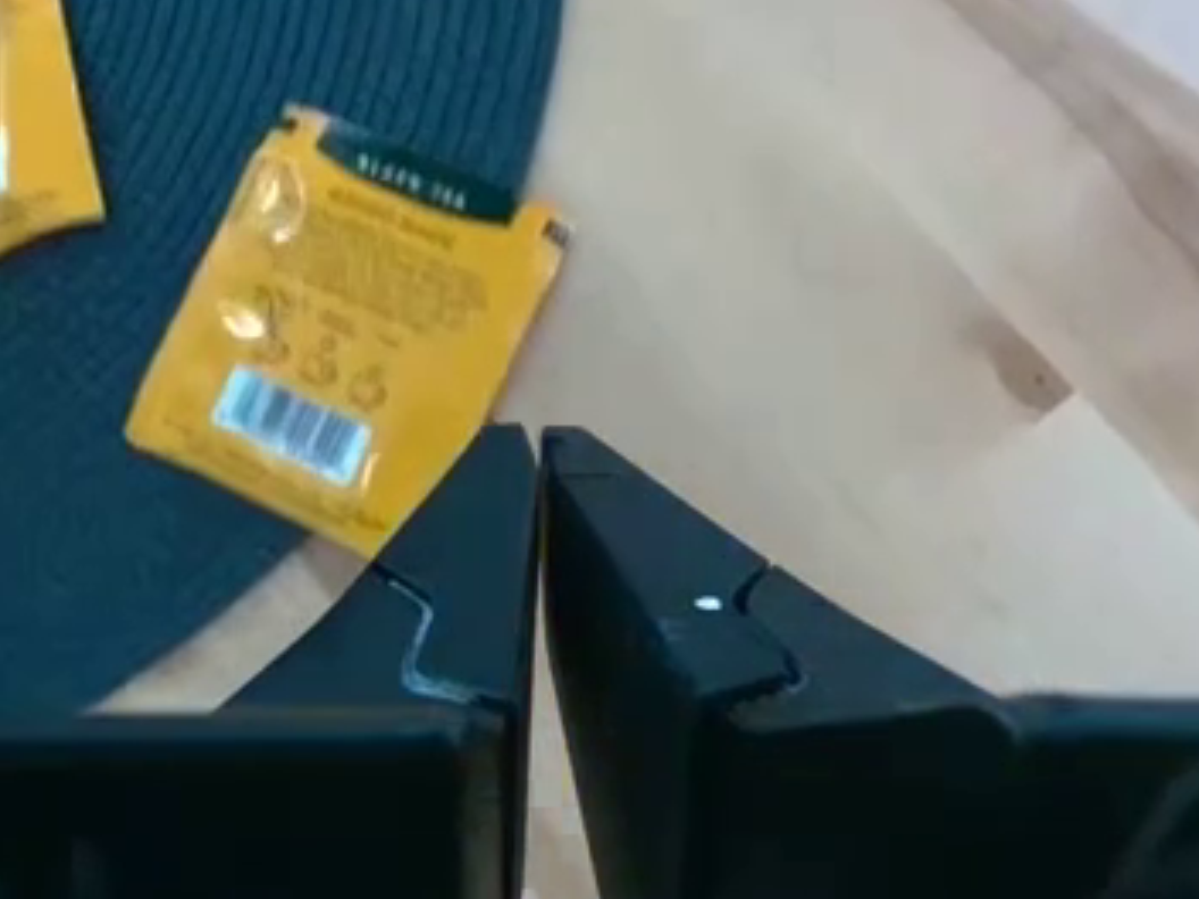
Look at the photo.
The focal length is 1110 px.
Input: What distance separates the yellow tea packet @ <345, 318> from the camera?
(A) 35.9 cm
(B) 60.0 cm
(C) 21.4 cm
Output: C
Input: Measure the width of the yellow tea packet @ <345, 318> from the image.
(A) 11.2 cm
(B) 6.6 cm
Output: B
